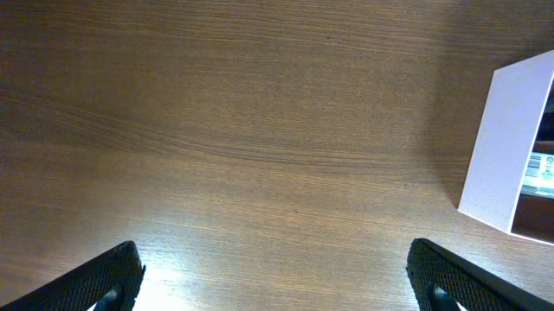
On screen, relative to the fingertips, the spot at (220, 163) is higher.
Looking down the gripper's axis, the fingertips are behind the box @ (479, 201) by 20.7 centimetres.
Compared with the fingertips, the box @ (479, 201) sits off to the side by 24.3 centimetres right.
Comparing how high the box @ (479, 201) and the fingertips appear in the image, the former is higher.
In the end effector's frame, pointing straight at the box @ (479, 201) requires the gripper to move down.
